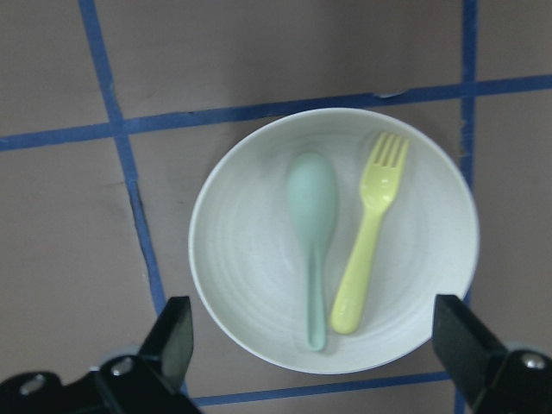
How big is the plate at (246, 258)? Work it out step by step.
True size: about 19.7 cm
Edges: (189, 241), (478, 241)
Apparent size = 478 - 189 = 289 px
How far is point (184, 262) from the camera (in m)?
0.310
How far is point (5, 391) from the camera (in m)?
0.090
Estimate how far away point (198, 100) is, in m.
0.271
